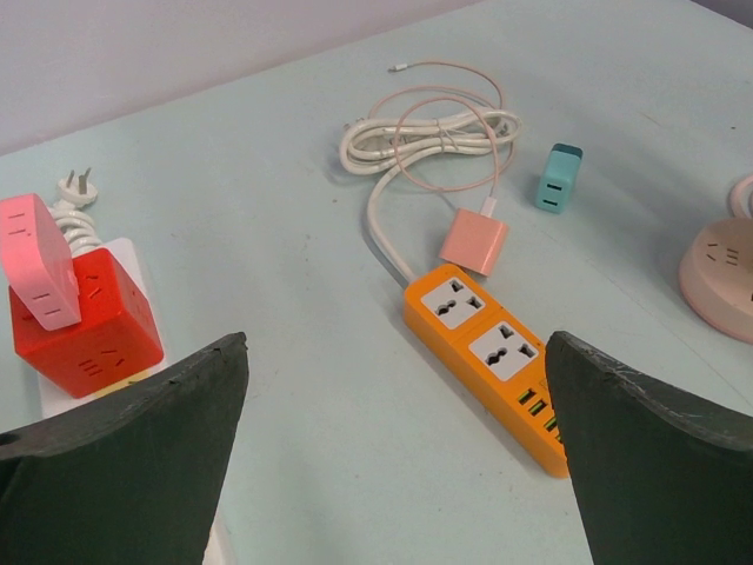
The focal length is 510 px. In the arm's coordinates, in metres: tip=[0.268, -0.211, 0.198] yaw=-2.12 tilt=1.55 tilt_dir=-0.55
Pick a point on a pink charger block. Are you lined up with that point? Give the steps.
Pink charger block: pixel (35, 256)
Spot straight below the gripper: (409, 519)
Gap right in the picture ≈ -0.177 m
Gap up in the picture ≈ 0.085 m
Picture right, in the arm's axes = (cos(yaw), sin(yaw)) = (cos(-2.12), sin(-2.12)) = (-0.522, -0.853)
Picture up, in the arm's axes = (-sin(yaw), cos(yaw)) = (0.853, -0.522)
Move = gap right × picture right + gap up × picture up = -0.177 × (-0.522, -0.853) + 0.085 × (0.853, -0.522) = (0.165, 0.107) m
Target = tip + move = (0.268, -0.211) + (0.165, 0.107) = (0.433, -0.104) m
Distance to move = √(0.165² + 0.107²) = 0.197 m
Lined up (within 0.02 m)? 0.197 ≥ 0.02, so no
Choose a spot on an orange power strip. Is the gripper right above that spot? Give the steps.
Orange power strip: pixel (475, 336)
Spot straight below the gripper: (409, 519)
Gap right in the picture ≈ 0.046 m
Gap up in the picture ≈ 0.105 m
Picture right, in the arm's axes = (cos(yaw), sin(yaw)) = (cos(-2.12), sin(-2.12)) = (-0.522, -0.853)
Picture up, in the arm's axes = (-sin(yaw), cos(yaw)) = (0.853, -0.522)
Move = gap right × picture right + gap up × picture up = 0.046 × (-0.522, -0.853) + 0.105 × (0.853, -0.522) = (0.066, -0.094) m
Target = tip + move = (0.268, -0.211) + (0.066, -0.094) = (0.334, -0.305) m
Distance to move = √(0.066² + (-0.094)²) = 0.115 m
Lined up (within 0.02 m)? 0.115 ≥ 0.02, so no
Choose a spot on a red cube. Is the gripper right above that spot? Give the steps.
Red cube: pixel (91, 353)
Spot straight below the gripper: (409, 519)
Gap right in the picture ≈ -0.186 m
Gap up in the picture ≈ 0.075 m
Picture right, in the arm's axes = (cos(yaw), sin(yaw)) = (cos(-2.12), sin(-2.12)) = (-0.522, -0.853)
Picture up, in the arm's axes = (-sin(yaw), cos(yaw)) = (0.853, -0.522)
Move = gap right × picture right + gap up × picture up = -0.186 × (-0.522, -0.853) + 0.075 × (0.853, -0.522) = (0.161, 0.120) m
Target = tip + move = (0.268, -0.211) + (0.161, 0.120) = (0.429, -0.091) m
Distance to move = √(0.161² + 0.120²) = 0.201 m
Lined up (within 0.02 m)? 0.201 ≥ 0.02, so no
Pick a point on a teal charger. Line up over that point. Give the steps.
Teal charger: pixel (558, 177)
Spot straight below the gripper: (409, 519)
Gap right in the picture ≈ 0.127 m
Gap up in the picture ≈ 0.252 m
Picture right, in the arm's axes = (cos(yaw), sin(yaw)) = (cos(-2.12), sin(-2.12)) = (-0.522, -0.853)
Picture up, in the arm's axes = (-sin(yaw), cos(yaw)) = (0.853, -0.522)
Move = gap right × picture right + gap up × picture up = 0.127 × (-0.522, -0.853) + 0.252 × (0.853, -0.522) = (0.149, -0.240) m
Target = tip + move = (0.268, -0.211) + (0.149, -0.240) = (0.417, -0.451) m
Distance to move = √(0.149² + (-0.240)²) = 0.282 m
Already lined up (within 0.02 m)? 0.282 ≥ 0.02, so no
